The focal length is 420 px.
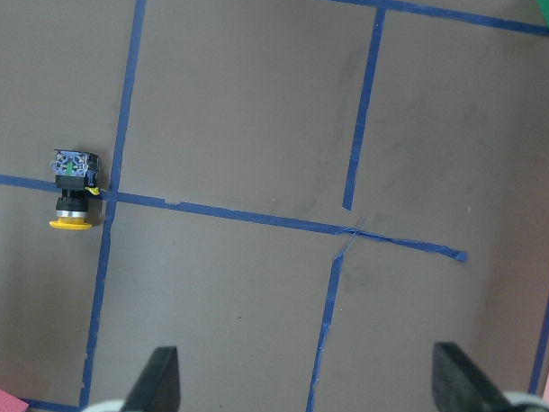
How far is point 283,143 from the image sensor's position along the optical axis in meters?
0.431

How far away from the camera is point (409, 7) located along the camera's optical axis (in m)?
0.424

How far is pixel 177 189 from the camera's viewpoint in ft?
1.422

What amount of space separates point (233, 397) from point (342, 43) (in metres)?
0.389

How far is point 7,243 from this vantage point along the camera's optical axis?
0.435 m

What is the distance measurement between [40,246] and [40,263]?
17 millimetres

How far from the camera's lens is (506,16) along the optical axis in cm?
42.6

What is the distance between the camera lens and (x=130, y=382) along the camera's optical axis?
1.464 ft

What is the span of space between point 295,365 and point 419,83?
32.4 centimetres

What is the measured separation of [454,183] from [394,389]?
23.0 cm

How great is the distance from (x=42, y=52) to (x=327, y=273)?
371 mm

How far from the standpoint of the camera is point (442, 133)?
0.434 m

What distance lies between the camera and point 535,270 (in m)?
0.446

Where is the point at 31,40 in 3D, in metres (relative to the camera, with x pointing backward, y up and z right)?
(-0.420, 0.169, -0.247)

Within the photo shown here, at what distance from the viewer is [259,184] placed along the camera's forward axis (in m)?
0.434

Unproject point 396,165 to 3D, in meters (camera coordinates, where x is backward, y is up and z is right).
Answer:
(-0.435, 0.043, 0.127)

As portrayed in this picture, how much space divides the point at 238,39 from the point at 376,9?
14.3 centimetres

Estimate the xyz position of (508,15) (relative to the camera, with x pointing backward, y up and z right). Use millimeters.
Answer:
(-426, 195, 239)
